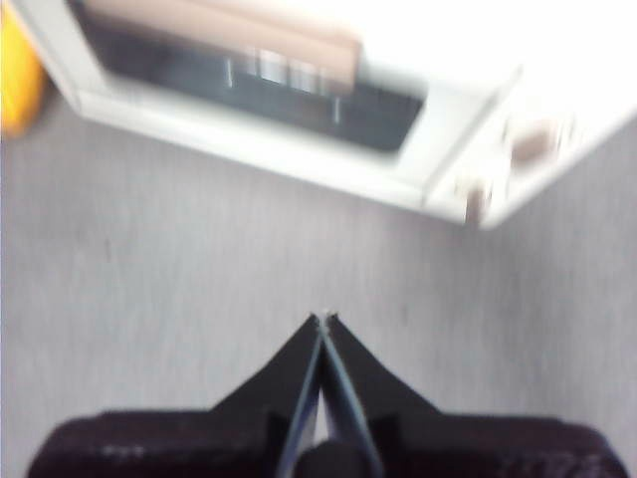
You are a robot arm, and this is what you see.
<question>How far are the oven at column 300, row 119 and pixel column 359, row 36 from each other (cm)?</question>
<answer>9.8 centimeters</answer>
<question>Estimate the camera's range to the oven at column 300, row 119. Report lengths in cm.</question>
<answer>31.4 centimeters</answer>
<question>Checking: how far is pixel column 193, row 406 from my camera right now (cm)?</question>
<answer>33.5 centimeters</answer>
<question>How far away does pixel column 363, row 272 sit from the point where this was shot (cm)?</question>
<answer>38.5 centimeters</answer>
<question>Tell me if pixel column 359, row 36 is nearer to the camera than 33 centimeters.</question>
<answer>Yes</answer>
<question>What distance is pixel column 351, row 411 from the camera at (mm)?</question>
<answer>85 millimeters</answer>
